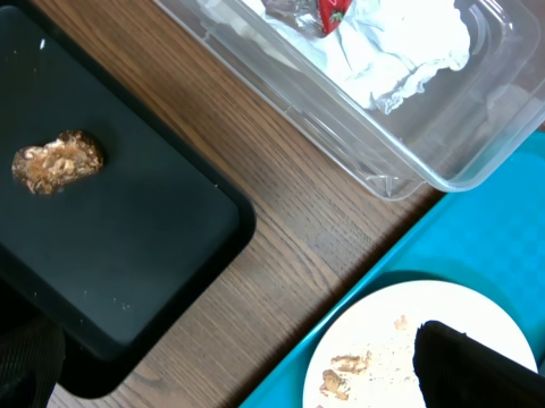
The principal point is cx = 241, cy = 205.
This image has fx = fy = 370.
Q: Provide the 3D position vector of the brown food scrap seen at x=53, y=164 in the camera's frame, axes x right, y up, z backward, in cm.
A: -13.9, 3.0, -27.2
